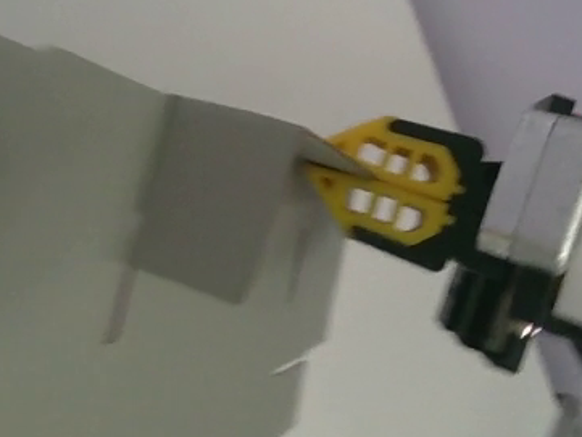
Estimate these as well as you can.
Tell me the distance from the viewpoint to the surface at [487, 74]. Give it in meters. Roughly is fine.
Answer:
The surface at [487, 74] sits about 0.74 meters away.
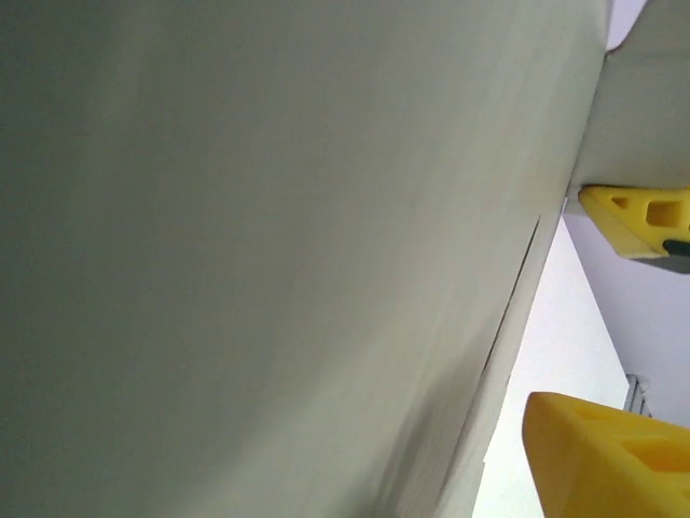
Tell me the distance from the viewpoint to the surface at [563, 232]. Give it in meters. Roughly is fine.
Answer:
The surface at [563, 232] sits about 0.67 meters away.
